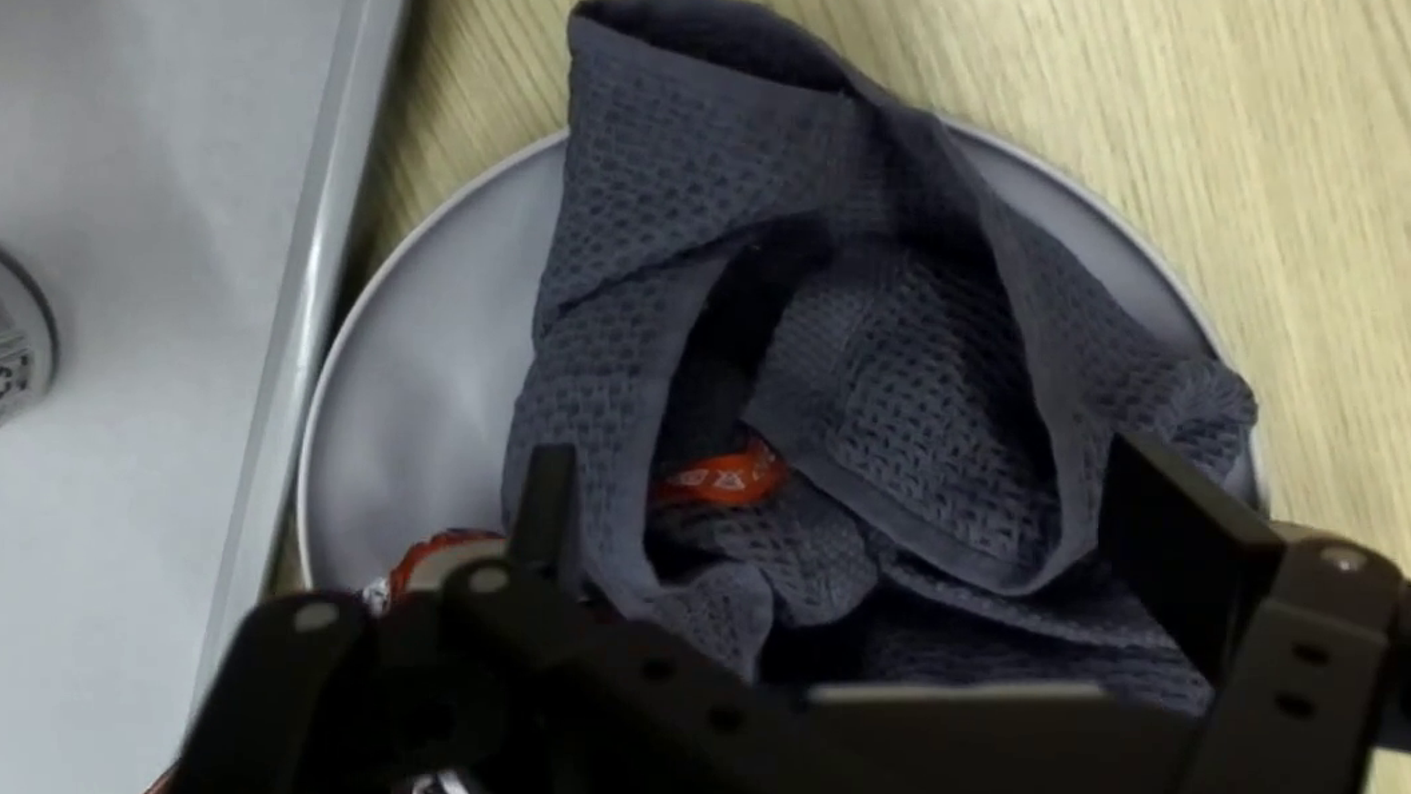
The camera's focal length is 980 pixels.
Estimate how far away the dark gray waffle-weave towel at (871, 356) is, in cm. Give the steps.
Physical size ≈ 17.0 cm
Edge pixels: (538, 308), (1253, 412)
Size in pixels = √((1253 - 538)² + (412 - 308)²) = 723 px
Distance from the camera = focal length × physical size / size in pixels = 980 × 17.0 / 723 = 23.0 cm
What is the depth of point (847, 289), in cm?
23.3
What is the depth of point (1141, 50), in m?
0.234
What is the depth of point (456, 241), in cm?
25.7
